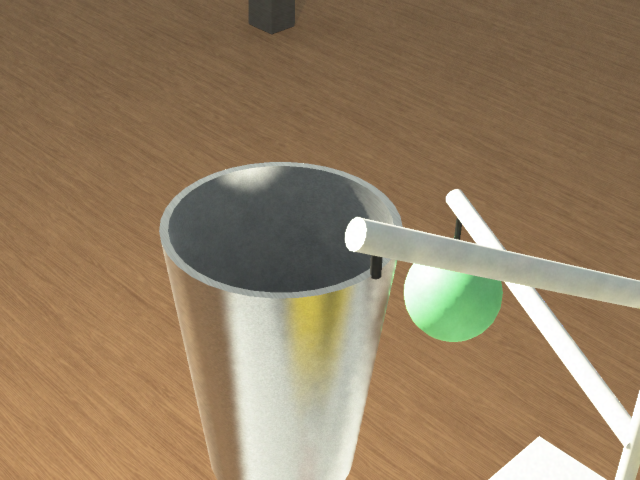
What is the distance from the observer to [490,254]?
0.339 meters

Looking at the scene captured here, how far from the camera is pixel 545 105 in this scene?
2.999m

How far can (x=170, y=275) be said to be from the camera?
0.340 meters

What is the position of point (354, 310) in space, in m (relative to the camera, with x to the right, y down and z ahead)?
(0.011, 0.023, 0.329)

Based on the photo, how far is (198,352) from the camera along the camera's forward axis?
349 mm

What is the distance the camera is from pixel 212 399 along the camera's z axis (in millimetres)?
360

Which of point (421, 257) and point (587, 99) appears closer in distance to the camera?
point (421, 257)

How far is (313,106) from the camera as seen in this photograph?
2.960 meters

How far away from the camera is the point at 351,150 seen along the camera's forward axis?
275.2 centimetres

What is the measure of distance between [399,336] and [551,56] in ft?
5.044

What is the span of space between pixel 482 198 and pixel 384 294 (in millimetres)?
2261

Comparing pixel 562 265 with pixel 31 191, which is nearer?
pixel 562 265

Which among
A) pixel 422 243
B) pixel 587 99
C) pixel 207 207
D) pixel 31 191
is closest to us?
pixel 422 243

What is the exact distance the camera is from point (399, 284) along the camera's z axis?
226.2 centimetres

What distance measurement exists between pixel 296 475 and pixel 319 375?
5.5 centimetres

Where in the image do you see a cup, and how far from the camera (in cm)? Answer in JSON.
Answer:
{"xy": [281, 345], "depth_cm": 32.8}

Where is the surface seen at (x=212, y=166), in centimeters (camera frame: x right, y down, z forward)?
(-28.5, -19.5, 266.6)

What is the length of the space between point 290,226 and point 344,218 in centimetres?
2.3
